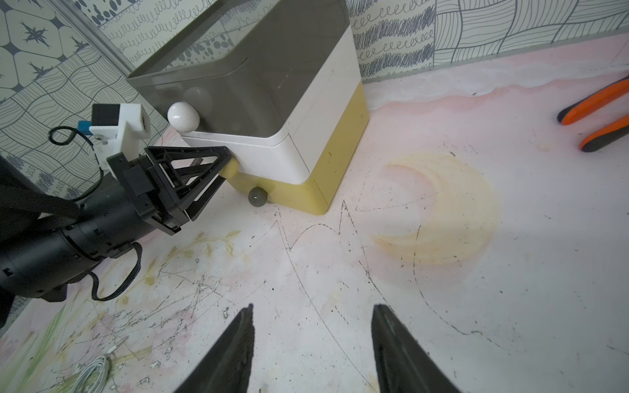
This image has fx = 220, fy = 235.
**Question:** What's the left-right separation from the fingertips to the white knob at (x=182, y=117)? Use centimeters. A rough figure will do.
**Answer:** 13 to the left

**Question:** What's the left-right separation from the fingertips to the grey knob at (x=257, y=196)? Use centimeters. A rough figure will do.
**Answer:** 8 to the left

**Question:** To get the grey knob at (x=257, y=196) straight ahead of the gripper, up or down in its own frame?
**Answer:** down

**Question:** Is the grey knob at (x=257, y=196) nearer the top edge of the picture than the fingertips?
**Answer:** yes

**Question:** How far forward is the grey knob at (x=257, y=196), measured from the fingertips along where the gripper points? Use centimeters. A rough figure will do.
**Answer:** 22

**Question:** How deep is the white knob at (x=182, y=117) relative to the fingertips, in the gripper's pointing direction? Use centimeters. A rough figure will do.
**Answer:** 16

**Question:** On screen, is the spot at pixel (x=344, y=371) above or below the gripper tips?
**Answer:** below

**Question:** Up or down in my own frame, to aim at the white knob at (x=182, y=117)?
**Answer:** up

